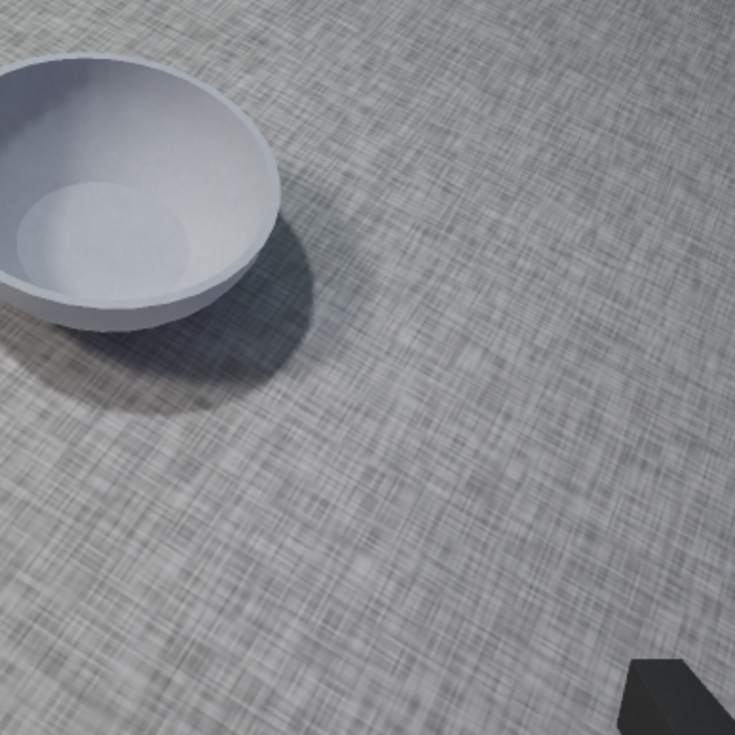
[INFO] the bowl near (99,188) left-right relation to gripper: left
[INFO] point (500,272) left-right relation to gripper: right
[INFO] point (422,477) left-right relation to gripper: right
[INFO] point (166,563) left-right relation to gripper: left
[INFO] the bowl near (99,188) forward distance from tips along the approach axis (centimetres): 21
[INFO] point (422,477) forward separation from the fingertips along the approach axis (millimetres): 140
